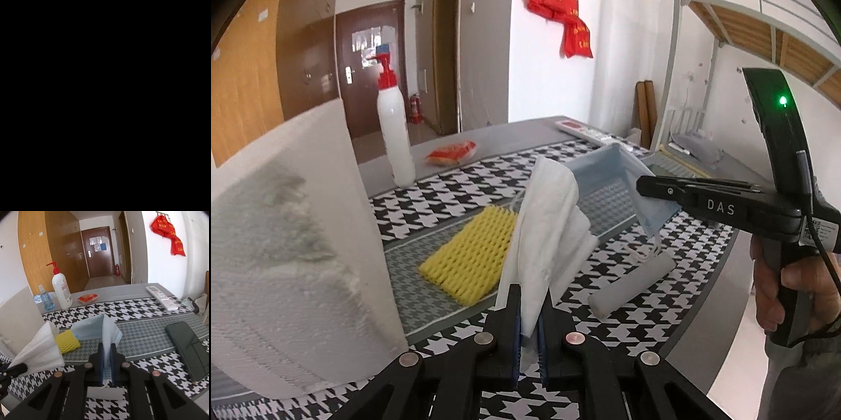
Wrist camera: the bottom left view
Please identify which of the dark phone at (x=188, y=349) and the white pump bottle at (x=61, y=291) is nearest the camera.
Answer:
dark phone
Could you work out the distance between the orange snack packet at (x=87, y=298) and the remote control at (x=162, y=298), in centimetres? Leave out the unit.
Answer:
28.3
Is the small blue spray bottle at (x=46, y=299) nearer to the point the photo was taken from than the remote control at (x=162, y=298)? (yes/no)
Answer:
No
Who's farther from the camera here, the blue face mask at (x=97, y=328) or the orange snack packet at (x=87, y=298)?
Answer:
orange snack packet
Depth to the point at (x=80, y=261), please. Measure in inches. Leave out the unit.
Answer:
99.6
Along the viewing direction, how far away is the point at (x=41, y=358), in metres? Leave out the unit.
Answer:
0.122
